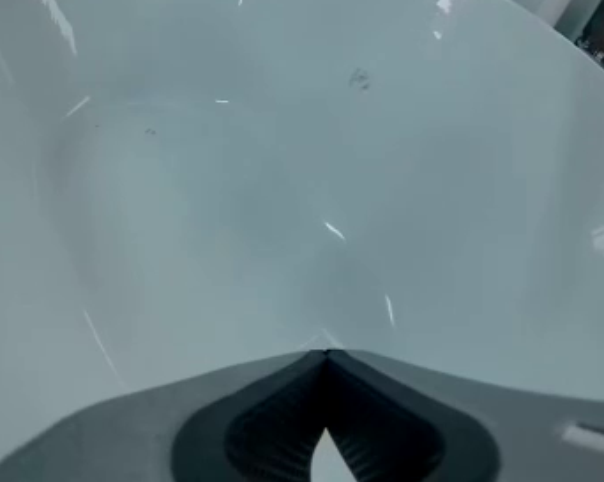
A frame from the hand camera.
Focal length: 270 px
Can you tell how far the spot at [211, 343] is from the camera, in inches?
Around 13 inches.

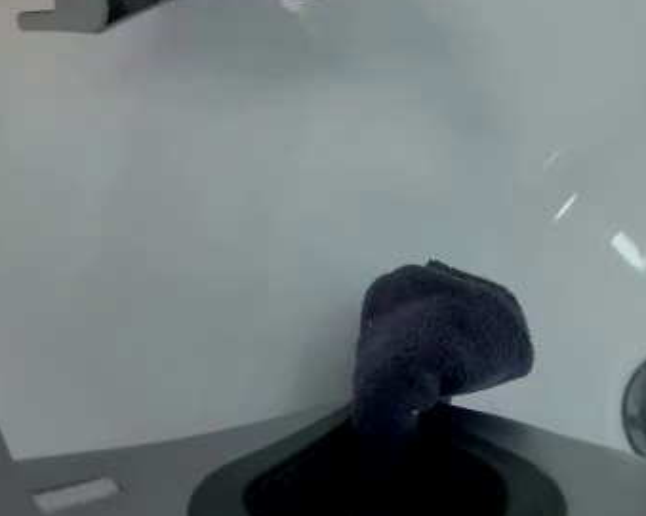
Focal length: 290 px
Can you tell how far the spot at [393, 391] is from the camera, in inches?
Around 3 inches.

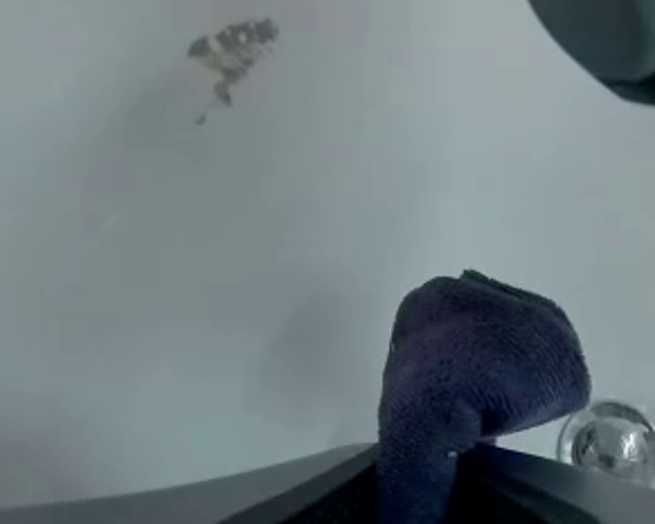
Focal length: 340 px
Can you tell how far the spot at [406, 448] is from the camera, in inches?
Around 3 inches.

